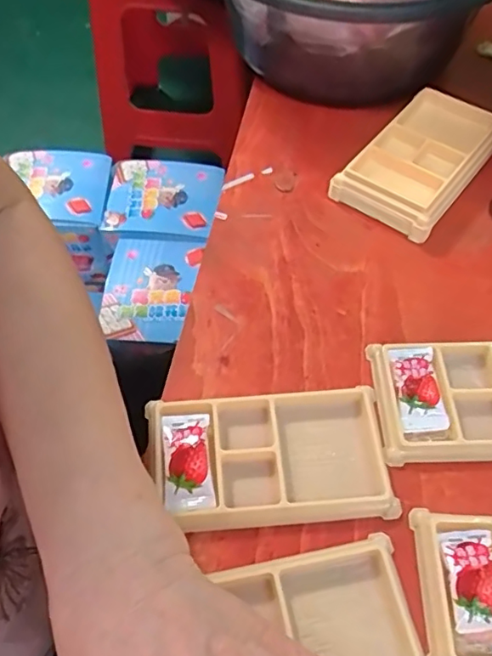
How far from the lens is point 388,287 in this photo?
39.3cm

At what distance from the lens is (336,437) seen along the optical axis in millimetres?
330

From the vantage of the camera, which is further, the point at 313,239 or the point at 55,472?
the point at 313,239

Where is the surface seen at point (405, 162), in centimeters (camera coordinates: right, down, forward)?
(12.1, -12.5, 43.4)

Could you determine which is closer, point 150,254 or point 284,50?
point 284,50

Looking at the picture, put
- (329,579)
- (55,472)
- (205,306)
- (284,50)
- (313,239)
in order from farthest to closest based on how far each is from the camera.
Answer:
(284,50)
(313,239)
(205,306)
(329,579)
(55,472)

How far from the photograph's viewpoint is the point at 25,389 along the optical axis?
25.2 centimetres

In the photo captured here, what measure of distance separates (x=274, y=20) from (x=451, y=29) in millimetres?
142

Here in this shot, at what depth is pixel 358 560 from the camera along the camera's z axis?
0.289 meters

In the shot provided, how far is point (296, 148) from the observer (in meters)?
0.471

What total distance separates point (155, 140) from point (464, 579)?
1.171 metres

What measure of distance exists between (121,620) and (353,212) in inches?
13.00

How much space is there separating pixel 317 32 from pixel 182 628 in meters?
0.417

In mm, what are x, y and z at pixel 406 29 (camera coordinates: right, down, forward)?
(118, -219, 426)

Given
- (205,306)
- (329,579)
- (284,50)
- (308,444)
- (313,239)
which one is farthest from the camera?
(284,50)

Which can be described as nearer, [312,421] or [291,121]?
[312,421]

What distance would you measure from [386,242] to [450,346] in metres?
0.100

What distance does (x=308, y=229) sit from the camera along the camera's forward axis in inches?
16.79

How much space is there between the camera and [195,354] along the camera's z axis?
0.360 metres

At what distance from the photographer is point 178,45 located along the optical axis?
4.787 ft

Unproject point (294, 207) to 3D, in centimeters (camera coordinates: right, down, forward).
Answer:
(3.7, -9.3, 43.9)

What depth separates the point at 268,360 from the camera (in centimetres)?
36.3

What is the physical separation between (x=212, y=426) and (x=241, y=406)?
23 mm
